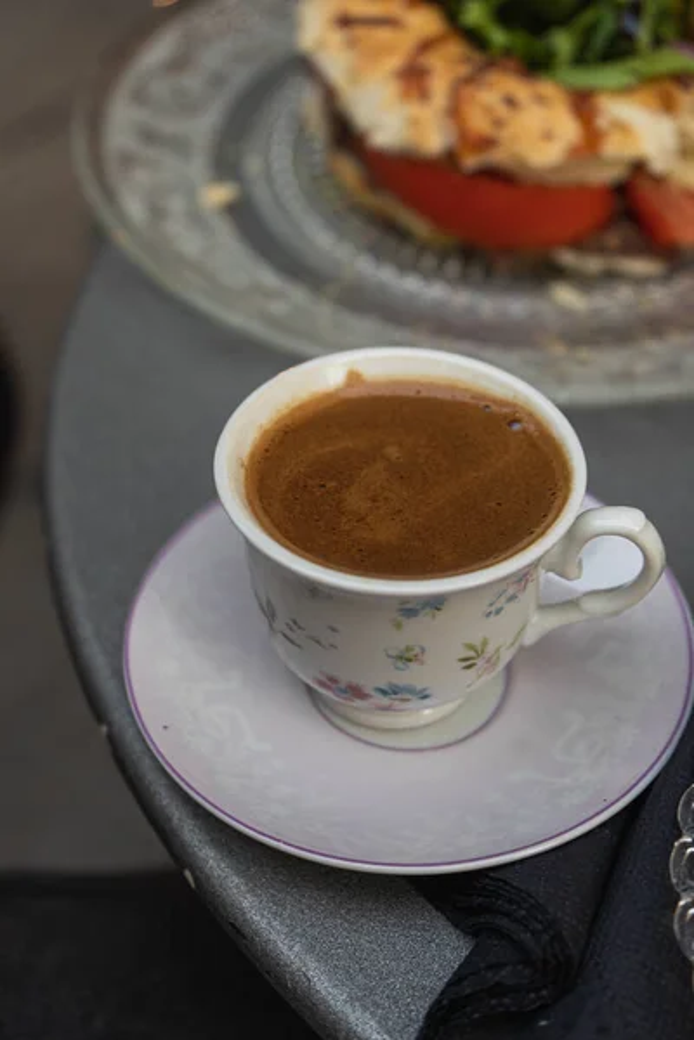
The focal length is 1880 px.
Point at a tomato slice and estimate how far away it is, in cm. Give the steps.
Position in the image: (490, 201)
Edges: (372, 177), (601, 226)
Apparent size = √((601 - 372)² + (226 - 177)²) = 234 px
True size ≈ 6.6 cm
Depth = focal length · true size / apparent size = 1880 · 6.6 / 234 = 53.0 cm
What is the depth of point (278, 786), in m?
0.355
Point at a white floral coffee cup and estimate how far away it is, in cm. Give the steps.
Position in the image: (417, 617)
Edges: (229, 517), (628, 607)
Apparent size = √((628 - 229)² + (607 - 517)²) = 409 px
True size ≈ 7.7 cm
Depth = focal length · true size / apparent size = 1880 · 7.7 / 409 = 35.4 cm
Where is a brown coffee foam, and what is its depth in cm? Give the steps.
Position in the image: (406, 477)
Edges: (247, 477), (569, 481)
Apparent size = √((569 - 247)² + (481 - 477)²) = 322 px
True size ≈ 6.2 cm
Depth = focal length · true size / apparent size = 1880 · 6.2 / 322 = 36.2 cm
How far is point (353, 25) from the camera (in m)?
0.548
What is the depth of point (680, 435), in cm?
47.3
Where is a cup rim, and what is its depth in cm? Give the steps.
Position in the image: (384, 583)
Edges: (217, 493), (585, 475)
Apparent size = √((585 - 217)² + (493 - 475)²) = 368 px
True size ≈ 6.6 cm
Depth = focal length · true size / apparent size = 1880 · 6.6 / 368 = 33.7 cm
